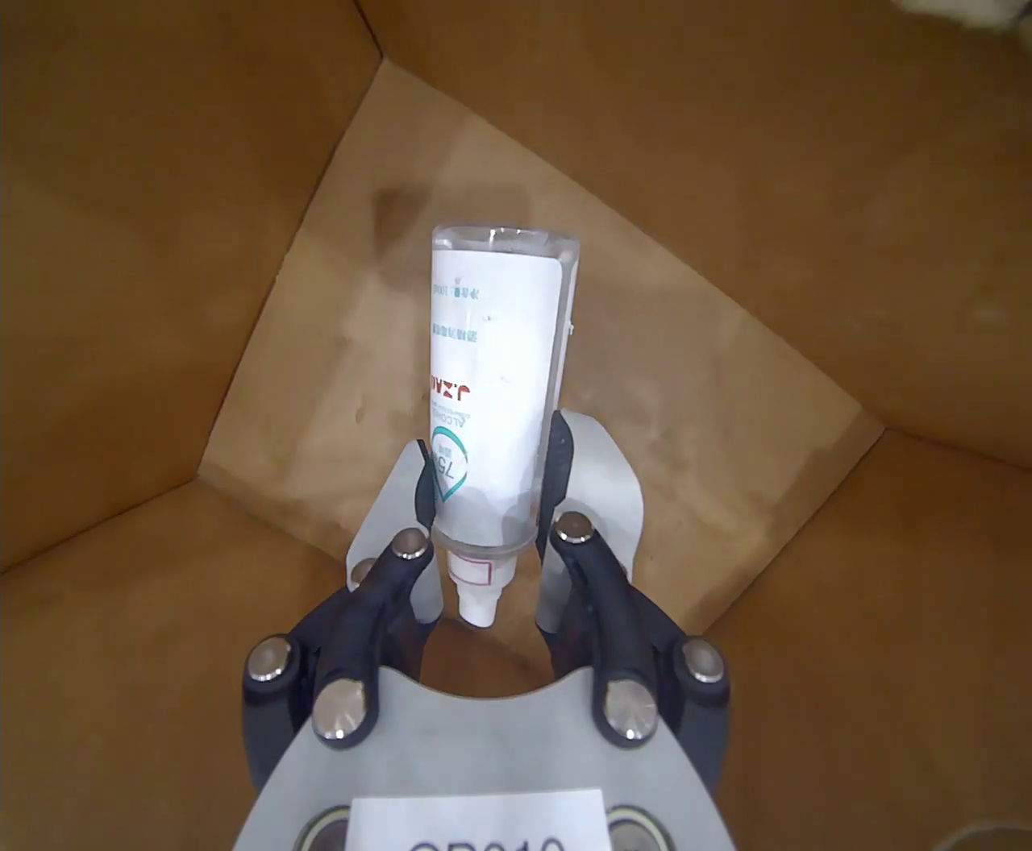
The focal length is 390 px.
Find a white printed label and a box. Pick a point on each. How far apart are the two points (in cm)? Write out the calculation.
White printed label: at (494, 340), depth ≈ 9.3 cm
Box: at (161, 242), depth ≈ 11.0 cm
Offset across the image ≈ 10.6 cm
Depth offset = 11.0 - 9.3 = 1.7 cm
Distance = √(offset across the image² + depth offset²) = √(10.6² + 1.7²) = 10.7 cm
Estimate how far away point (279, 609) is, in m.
0.169
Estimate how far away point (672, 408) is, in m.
0.190
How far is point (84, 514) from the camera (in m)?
0.138
